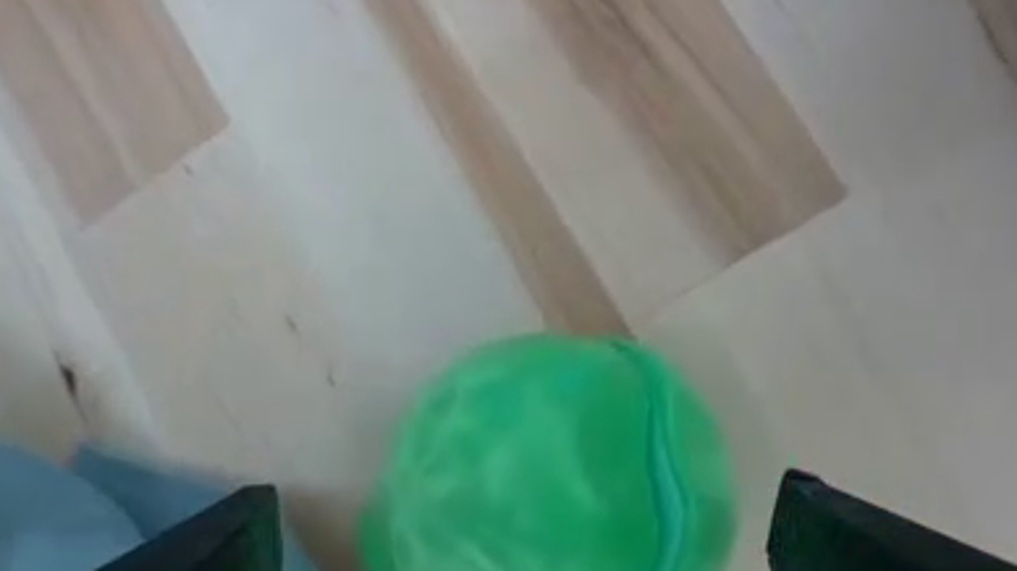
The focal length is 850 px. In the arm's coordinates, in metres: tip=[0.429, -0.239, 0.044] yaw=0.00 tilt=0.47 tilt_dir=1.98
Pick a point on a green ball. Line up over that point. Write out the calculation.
Green ball: pixel (551, 509)
Spot straight below the gripper: (520, 517)
Error right in the picture: about 0.004 m
Error up in the picture: about 0.001 m
Picture right, in the arm's axes = (cos(yaw), sin(yaw)) = (cos(0.00), sin(0.00)) = (1.000, 0.000)
Picture up, in the arm's axes = (-sin(yaw), cos(yaw)) = (0.000, 1.000)
Move = error right * picture right + error up * picture up = 0.004 * (1.000, 0.000) + 0.001 * (0.000, 1.000) = (0.004, 0.001) m
Target = tip + move = (0.429, -0.239) + (0.004, 0.001) = (0.433, -0.238) m
Length of the move = sqrt(0.004^2 + 0.001^2) = 0.004 m
Lined up before the move (within 0.02 m)? 0.004 < 0.02, so yes
